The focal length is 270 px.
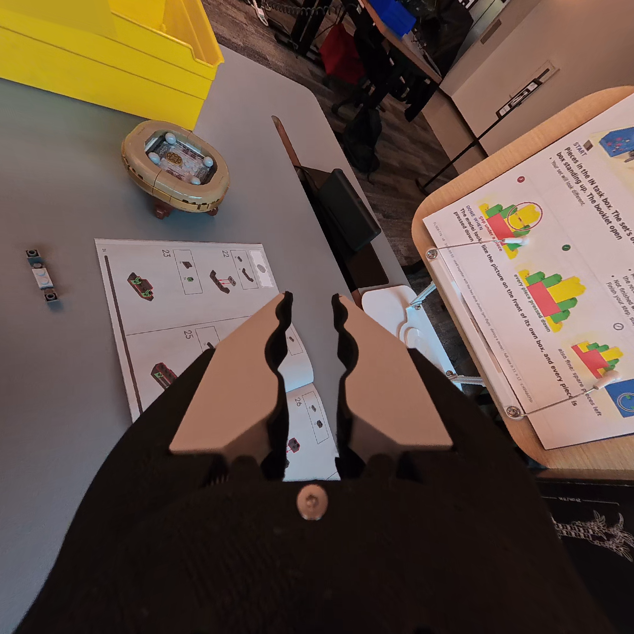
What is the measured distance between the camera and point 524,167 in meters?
0.285

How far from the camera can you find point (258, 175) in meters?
0.412

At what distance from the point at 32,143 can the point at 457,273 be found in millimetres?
453

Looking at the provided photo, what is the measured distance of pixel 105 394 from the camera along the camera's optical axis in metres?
0.209

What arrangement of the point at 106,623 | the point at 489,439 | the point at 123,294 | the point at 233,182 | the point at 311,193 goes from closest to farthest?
the point at 106,623, the point at 489,439, the point at 123,294, the point at 233,182, the point at 311,193

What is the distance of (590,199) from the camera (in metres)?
0.258

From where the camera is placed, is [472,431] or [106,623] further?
[472,431]

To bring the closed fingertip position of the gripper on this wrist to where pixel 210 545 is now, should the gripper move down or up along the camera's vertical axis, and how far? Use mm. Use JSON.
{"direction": "down", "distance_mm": 52}

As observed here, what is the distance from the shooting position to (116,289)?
242 mm

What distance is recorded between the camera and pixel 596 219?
0.256m

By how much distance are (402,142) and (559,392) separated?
3.725 meters

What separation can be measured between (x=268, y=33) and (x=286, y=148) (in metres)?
2.828

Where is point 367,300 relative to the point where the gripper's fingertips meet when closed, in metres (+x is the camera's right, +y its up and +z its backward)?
(0.084, 0.013, -0.284)

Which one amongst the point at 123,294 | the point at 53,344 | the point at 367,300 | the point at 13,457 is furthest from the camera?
the point at 367,300

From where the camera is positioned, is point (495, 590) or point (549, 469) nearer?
point (495, 590)

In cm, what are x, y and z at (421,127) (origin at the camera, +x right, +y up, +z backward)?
(155.0, 280.4, -394.5)

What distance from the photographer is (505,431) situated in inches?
64.62

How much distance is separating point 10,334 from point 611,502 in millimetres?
461

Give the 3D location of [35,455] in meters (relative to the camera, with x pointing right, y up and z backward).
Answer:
(-0.187, -0.092, -0.177)

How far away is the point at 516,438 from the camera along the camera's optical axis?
0.942ft

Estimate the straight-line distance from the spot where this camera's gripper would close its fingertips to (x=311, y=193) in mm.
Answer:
397

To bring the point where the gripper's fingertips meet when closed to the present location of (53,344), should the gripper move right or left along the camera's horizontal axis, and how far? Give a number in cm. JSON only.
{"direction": "left", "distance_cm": 20.0}

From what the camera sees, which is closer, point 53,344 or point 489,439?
point 489,439

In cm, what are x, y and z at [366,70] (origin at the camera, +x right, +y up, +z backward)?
(41.4, 205.4, -221.4)

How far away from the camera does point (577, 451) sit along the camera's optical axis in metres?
0.262

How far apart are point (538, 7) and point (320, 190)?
26.467 ft

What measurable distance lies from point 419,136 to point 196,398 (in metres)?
4.665
